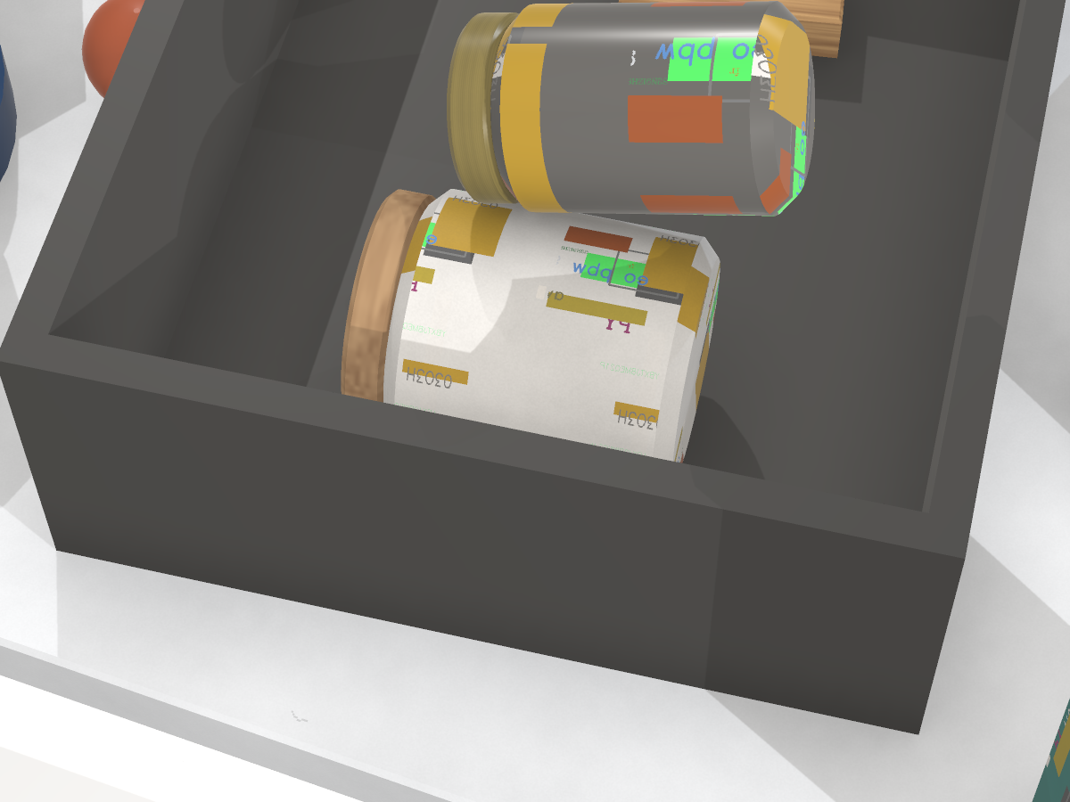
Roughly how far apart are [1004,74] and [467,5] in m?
0.21

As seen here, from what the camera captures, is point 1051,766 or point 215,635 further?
point 215,635

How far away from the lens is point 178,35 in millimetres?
908

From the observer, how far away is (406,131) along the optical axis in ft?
3.36

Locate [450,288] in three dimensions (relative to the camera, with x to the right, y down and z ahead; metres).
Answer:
(-0.027, -0.037, 0.879)

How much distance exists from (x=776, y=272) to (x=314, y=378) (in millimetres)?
173

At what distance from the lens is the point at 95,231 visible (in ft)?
2.82

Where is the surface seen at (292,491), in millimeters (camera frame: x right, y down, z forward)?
(-77, 29, 854)

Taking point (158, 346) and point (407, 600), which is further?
point (158, 346)

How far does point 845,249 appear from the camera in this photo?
99.2cm

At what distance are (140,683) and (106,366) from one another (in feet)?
0.42

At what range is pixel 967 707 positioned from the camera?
35.28 inches

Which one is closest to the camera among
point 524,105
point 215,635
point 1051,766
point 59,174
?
point 1051,766

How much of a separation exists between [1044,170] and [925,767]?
252 mm

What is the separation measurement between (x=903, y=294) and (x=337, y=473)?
25.0cm

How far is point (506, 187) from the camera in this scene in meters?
0.88

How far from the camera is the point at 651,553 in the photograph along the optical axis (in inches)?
32.75

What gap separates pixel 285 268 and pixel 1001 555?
0.28m

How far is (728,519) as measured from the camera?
803 millimetres

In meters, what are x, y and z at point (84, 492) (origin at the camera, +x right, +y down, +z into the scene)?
(-0.148, 0.030, 0.889)

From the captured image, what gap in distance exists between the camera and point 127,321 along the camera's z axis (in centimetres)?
91.5

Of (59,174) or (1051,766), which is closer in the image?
(1051,766)

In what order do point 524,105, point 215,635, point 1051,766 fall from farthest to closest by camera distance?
1. point 215,635
2. point 524,105
3. point 1051,766
